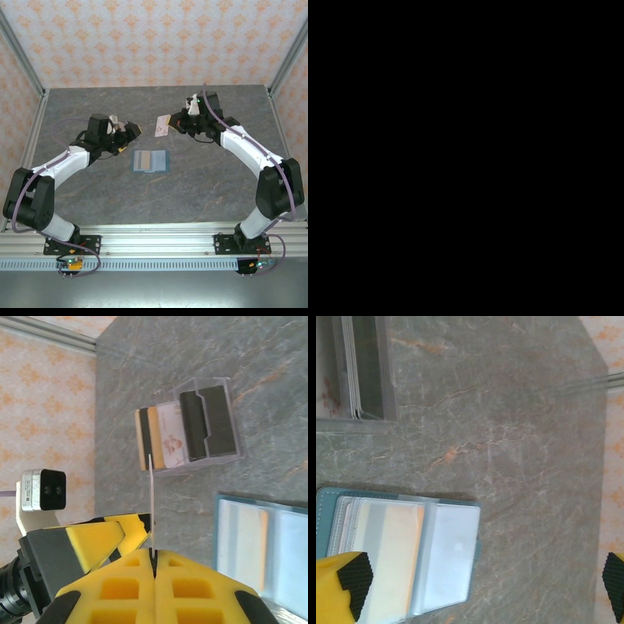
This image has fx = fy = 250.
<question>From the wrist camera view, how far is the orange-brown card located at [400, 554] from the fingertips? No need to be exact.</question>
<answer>12 centimetres away.</answer>
